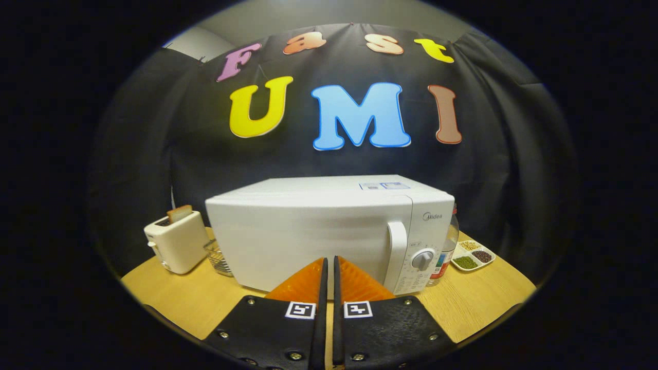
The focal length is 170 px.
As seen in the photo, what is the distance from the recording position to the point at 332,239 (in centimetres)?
21.2

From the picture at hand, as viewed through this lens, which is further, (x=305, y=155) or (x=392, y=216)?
(x=305, y=155)

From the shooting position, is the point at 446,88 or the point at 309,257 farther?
the point at 446,88

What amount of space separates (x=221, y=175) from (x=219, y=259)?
0.468 metres

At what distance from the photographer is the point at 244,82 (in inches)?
21.01

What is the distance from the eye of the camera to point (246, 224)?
0.216 metres

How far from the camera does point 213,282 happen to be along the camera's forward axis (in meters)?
0.275

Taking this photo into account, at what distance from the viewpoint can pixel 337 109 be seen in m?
0.530

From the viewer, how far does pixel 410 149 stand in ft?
1.773

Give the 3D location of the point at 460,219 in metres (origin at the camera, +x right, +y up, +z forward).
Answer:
(0.564, -0.140, 0.584)

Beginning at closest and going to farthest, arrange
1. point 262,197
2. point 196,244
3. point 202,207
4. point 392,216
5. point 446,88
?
point 392,216 → point 262,197 → point 196,244 → point 446,88 → point 202,207

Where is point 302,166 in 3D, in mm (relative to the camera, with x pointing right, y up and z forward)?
(-112, 102, 590)

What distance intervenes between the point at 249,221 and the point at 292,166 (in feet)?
1.342

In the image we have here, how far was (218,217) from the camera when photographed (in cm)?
21.8

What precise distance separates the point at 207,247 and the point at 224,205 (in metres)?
0.208

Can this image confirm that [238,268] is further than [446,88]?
No

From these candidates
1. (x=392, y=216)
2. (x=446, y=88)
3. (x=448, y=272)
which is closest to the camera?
(x=392, y=216)

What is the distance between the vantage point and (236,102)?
0.547 meters

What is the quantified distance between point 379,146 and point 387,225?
1.373 feet

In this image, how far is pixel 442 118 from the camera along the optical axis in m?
0.501

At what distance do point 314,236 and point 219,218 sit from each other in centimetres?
15.6

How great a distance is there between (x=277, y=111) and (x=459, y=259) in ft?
2.695

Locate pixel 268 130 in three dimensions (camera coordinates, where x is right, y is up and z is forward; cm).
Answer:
(-24.9, 26.7, 56.5)
